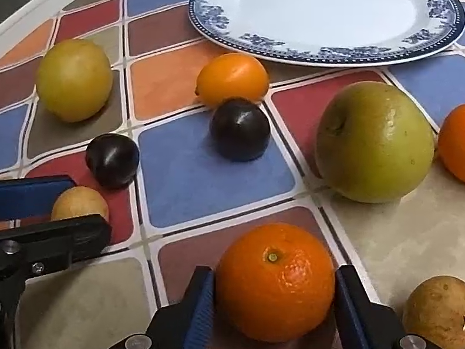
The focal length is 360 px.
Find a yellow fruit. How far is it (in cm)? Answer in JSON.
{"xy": [74, 74], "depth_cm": 17.4}
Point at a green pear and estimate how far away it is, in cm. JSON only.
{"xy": [374, 141], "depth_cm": 12.4}
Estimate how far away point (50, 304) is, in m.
0.13
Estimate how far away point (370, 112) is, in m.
0.13
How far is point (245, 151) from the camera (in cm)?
16.5
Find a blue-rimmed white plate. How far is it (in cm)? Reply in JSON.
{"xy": [303, 8], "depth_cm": 26.0}
